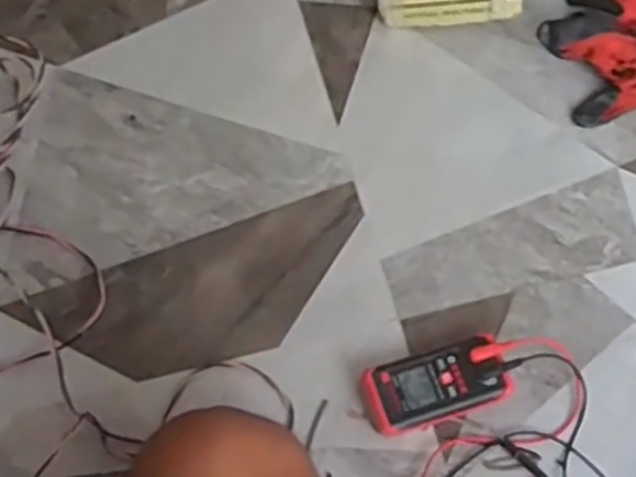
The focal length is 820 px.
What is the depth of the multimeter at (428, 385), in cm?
69.3
